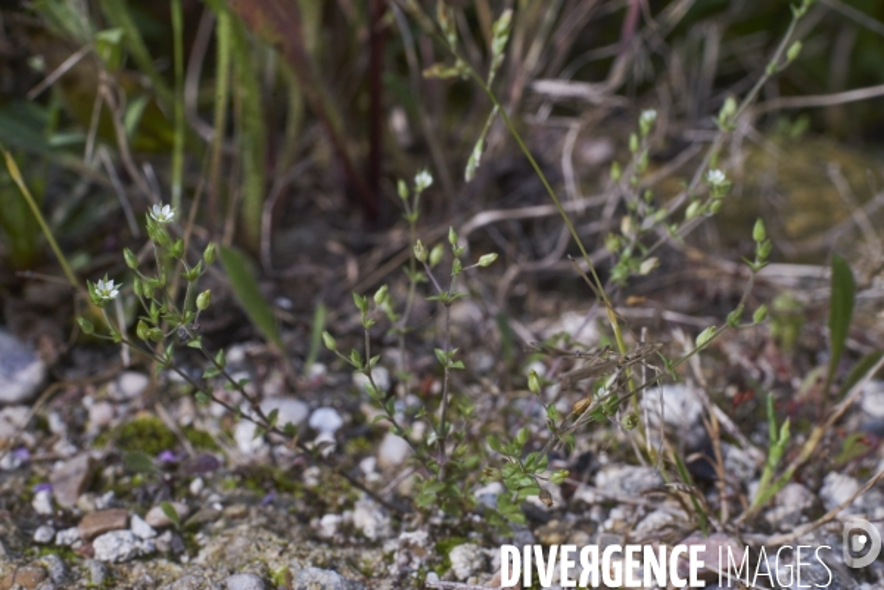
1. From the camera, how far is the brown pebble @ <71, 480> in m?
0.219m.
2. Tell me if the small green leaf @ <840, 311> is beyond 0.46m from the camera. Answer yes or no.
no
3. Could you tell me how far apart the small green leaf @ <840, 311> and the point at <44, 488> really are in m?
It's about 0.138m.
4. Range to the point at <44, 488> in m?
That's 0.218m.
